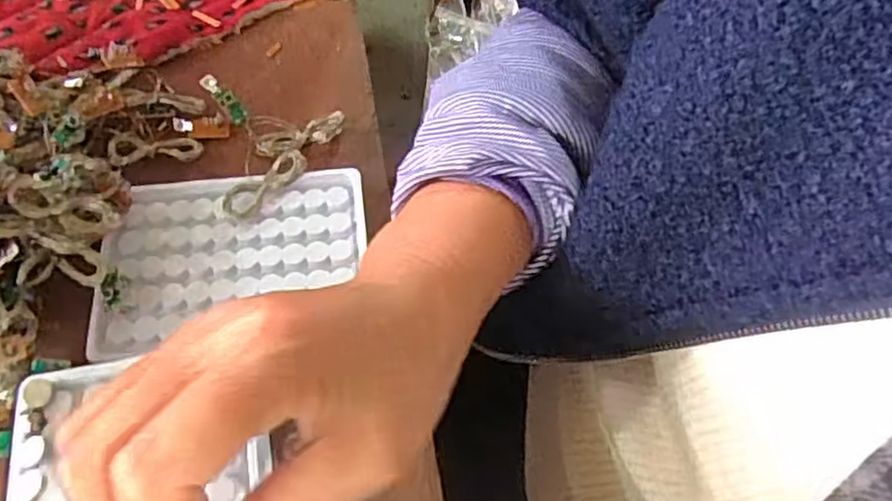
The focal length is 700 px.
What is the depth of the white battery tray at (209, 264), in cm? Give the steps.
Edge pixels: (95, 292), (358, 266)
True span ≈ 13.1 cm
Span in pixels = √((358 − 95)² + (292 − 266)²) = 264 px
Depth = focal length × true span ÷ span in pixels = 700 × 13.1 ÷ 264 = 34.7 cm
